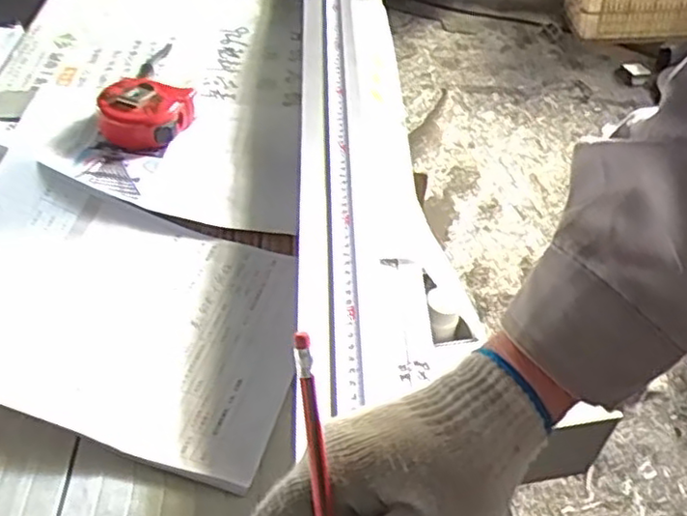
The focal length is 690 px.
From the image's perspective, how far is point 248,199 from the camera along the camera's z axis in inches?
25.46

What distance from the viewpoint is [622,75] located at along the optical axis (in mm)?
2186

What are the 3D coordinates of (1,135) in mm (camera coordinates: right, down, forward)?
(-360, -128, 727)

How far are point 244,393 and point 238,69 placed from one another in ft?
1.557

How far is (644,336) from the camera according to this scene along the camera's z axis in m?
0.318

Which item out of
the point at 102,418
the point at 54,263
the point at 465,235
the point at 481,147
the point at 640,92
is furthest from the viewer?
the point at 640,92

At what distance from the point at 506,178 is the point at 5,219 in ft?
4.443

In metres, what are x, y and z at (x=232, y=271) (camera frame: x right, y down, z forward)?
(-0.094, 0.011, 0.586)

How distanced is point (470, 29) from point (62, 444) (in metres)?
2.247

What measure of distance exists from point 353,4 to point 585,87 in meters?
1.339

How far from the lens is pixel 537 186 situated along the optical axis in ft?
5.634

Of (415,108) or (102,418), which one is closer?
(102,418)

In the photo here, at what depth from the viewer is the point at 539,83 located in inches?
82.29

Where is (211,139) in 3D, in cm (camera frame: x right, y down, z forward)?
(-13.8, -12.4, 72.6)

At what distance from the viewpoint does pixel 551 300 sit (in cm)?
32.6

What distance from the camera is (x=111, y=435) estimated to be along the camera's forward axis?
0.531 meters

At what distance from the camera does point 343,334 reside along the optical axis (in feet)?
1.547

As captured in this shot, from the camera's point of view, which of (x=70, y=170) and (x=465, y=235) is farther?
(x=465, y=235)

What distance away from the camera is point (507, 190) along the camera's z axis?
1703 millimetres

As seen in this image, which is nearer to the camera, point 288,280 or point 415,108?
point 288,280

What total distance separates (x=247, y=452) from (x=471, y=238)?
119.2cm

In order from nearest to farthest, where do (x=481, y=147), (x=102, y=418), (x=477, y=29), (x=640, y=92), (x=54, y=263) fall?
(x=102, y=418), (x=54, y=263), (x=481, y=147), (x=640, y=92), (x=477, y=29)

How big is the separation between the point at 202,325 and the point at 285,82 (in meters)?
0.395
